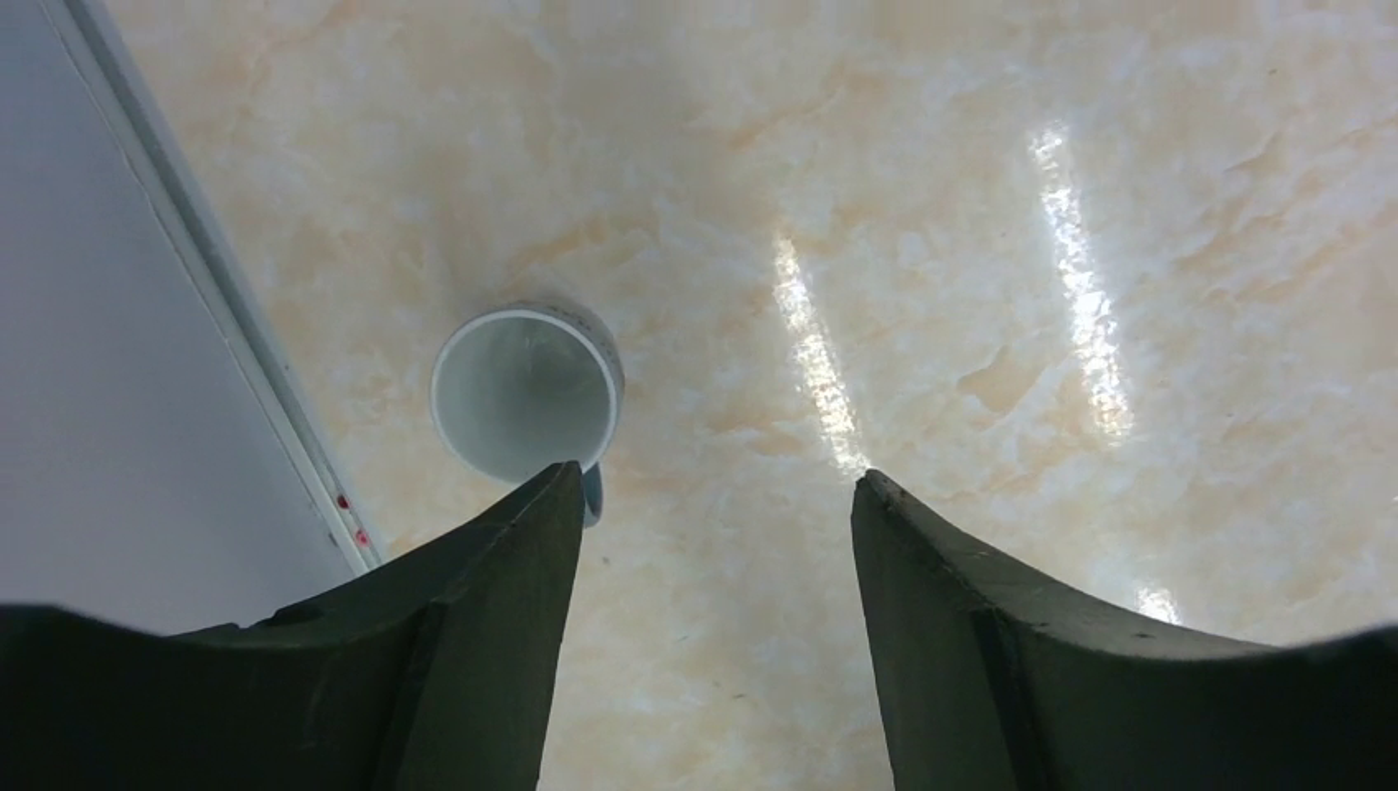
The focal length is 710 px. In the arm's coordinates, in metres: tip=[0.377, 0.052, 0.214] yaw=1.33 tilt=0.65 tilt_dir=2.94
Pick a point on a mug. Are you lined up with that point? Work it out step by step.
Mug: at (526, 371)
Where the gripper would land, going straight down: (725, 348)
Gap right in the image ~ -0.092 m
Gap up in the image ~ -0.009 m
Image right, in the arm's axes = (cos(yaw), sin(yaw)) = (cos(1.33), sin(1.33)) = (0.238, 0.971)
Image up, in the arm's axes = (-sin(yaw), cos(yaw)) = (-0.971, 0.238)
Move = gap right * image right + gap up * image up = -0.092 * (0.238, 0.971) + (-0.009) * (-0.971, 0.238) = (-0.013, -0.091) m
Goal = tip + move = (0.377, 0.052) + (-0.013, -0.091) = (0.364, -0.039) m
Distance to move = sqrt((-0.013)**2 + (-0.091)**2) = 0.092 m
Lined up (within 0.02 m)? 0.092 >= 0.02, so no
